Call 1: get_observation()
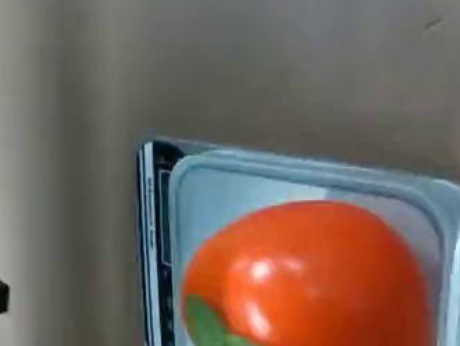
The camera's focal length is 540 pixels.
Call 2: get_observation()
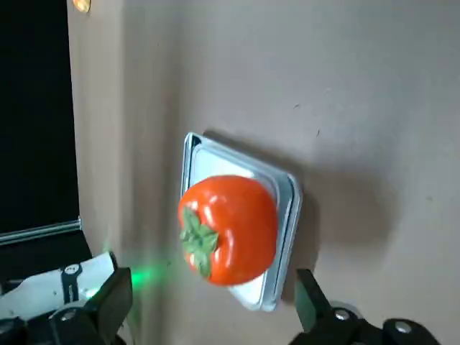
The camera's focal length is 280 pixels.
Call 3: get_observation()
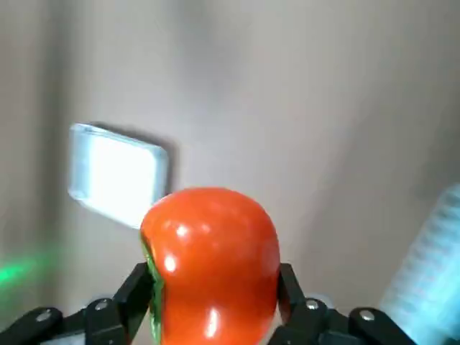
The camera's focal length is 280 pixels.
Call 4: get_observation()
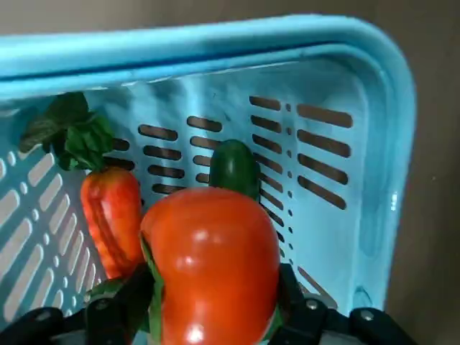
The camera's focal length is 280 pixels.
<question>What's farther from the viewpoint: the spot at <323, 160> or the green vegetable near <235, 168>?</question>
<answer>the green vegetable near <235, 168></answer>
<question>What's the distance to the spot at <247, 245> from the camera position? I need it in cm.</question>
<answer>12 cm</answer>
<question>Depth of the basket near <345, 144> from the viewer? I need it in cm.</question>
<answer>15 cm</answer>
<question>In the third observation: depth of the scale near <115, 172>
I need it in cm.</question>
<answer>47 cm</answer>
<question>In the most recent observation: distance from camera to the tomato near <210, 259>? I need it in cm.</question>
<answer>11 cm</answer>
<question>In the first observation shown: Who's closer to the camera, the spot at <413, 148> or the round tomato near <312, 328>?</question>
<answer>the round tomato near <312, 328></answer>
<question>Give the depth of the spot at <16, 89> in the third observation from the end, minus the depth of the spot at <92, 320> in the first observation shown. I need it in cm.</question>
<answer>60 cm</answer>
